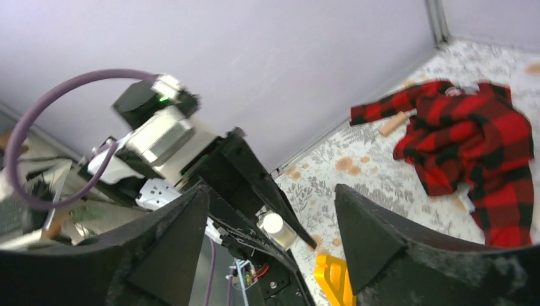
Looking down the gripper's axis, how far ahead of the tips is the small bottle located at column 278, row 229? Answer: Close to 1.3 cm.
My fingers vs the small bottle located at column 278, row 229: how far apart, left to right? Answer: From here, 0.5 cm to the right.
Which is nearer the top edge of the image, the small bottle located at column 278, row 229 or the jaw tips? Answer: The jaw tips are nearer the top of the image than the small bottle located at column 278, row 229.
